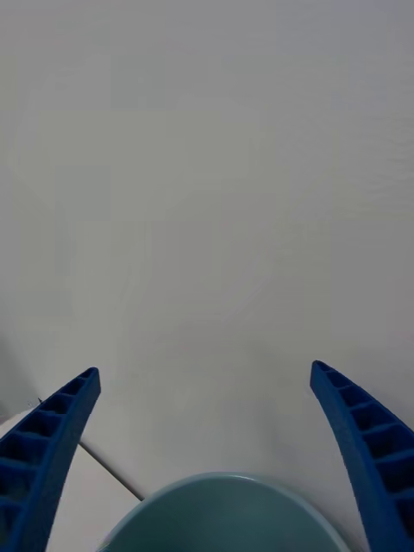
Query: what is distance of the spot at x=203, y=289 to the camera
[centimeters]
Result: Approx. 22.8cm.
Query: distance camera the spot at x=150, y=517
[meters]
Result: Approx. 0.241m.
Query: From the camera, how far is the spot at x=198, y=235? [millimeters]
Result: Approx. 212mm.
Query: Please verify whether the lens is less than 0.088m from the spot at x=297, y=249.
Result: No.
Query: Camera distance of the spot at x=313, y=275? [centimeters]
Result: Approx. 16.9cm.
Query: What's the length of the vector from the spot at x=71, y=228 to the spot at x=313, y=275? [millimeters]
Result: Approx. 246mm.
